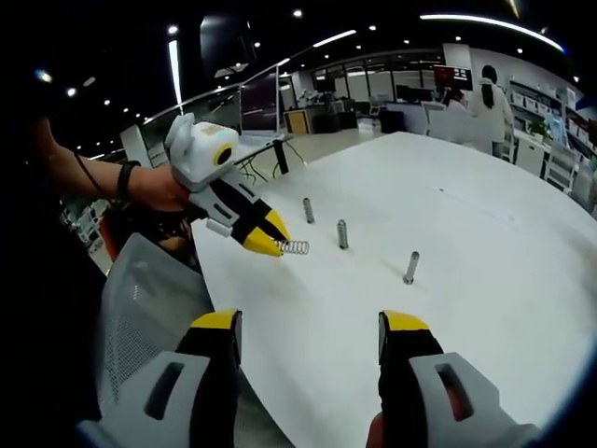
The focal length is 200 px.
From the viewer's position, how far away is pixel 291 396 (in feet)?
0.558

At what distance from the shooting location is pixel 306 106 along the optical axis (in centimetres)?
452.6

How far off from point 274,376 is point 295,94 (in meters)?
6.614

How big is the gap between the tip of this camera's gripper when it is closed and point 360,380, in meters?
0.137

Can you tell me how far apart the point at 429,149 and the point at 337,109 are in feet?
15.563

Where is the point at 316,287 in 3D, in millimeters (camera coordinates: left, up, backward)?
(-16, -92, -297)

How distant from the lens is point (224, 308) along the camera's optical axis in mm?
292

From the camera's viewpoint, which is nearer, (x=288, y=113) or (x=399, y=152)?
(x=399, y=152)

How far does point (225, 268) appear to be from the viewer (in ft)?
1.214

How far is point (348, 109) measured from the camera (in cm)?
456.8

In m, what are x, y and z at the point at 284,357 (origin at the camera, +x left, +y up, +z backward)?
(0.029, -0.166, -0.215)

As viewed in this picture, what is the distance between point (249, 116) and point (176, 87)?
5569 mm

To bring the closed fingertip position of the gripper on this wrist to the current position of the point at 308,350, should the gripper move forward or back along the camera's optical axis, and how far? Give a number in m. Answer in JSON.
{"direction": "forward", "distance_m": 0.093}

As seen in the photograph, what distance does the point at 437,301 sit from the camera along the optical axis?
0.738ft

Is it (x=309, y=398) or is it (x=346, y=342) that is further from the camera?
(x=346, y=342)

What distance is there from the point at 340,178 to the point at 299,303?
0.422 m

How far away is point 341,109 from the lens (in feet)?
14.904

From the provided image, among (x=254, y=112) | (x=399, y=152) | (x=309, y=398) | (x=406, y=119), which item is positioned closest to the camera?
(x=309, y=398)

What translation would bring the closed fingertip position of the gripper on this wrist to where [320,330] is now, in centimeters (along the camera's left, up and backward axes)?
(-1.5, -7.5, -11.3)

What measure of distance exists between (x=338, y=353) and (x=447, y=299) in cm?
17.5

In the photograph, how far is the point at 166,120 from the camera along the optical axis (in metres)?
4.181

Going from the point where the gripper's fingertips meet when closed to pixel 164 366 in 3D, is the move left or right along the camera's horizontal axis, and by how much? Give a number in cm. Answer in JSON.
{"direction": "left", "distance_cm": 5.7}

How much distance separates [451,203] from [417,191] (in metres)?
0.100

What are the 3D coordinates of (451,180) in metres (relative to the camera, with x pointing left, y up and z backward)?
(-0.443, 0.145, -0.471)

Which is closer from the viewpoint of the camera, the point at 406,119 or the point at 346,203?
the point at 346,203

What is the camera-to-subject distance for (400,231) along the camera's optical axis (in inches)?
13.98

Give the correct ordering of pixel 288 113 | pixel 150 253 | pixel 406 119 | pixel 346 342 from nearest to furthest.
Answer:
pixel 346 342 → pixel 150 253 → pixel 406 119 → pixel 288 113
